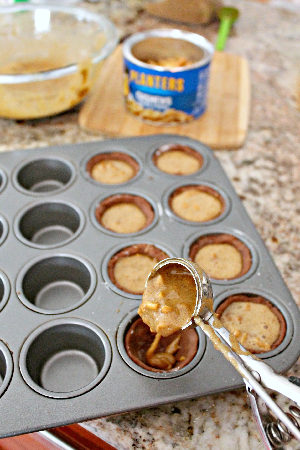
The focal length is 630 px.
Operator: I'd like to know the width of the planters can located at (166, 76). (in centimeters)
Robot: About 8.0 cm
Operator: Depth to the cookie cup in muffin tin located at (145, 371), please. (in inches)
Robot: About 14.1 in
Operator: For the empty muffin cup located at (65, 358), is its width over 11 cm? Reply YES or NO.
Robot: NO
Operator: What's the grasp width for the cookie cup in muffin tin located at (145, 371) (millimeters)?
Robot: About 50 mm
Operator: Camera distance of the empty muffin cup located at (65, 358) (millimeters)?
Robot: About 405 mm
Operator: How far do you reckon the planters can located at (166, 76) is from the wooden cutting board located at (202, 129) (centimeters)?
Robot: About 6.2 cm
